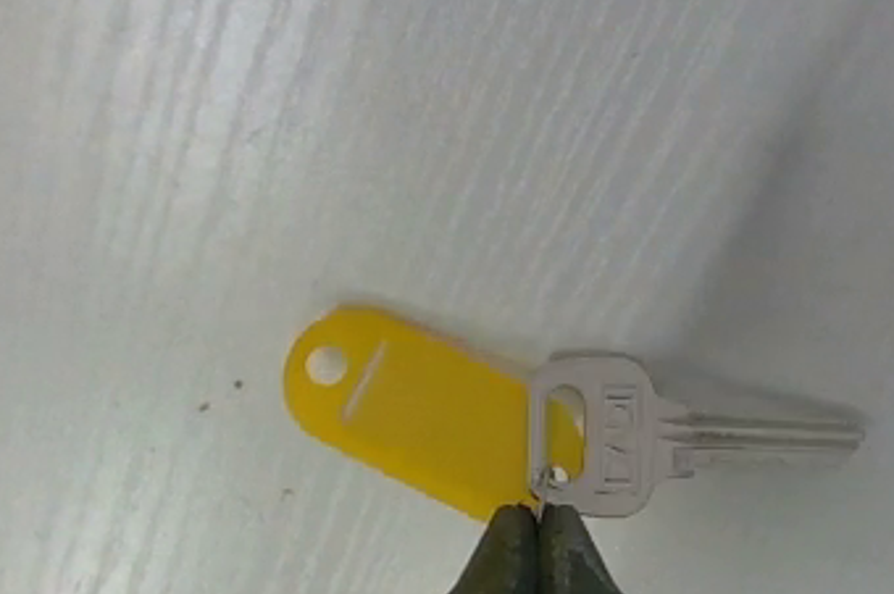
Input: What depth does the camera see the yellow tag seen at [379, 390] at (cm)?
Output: Looks like 16.1 cm.
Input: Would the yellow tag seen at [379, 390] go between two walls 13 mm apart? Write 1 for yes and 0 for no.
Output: 0
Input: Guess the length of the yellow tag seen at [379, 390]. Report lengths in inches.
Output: I'd put the yellow tag seen at [379, 390] at 1.6 in.
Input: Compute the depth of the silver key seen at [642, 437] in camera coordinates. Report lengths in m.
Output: Its depth is about 0.160 m.
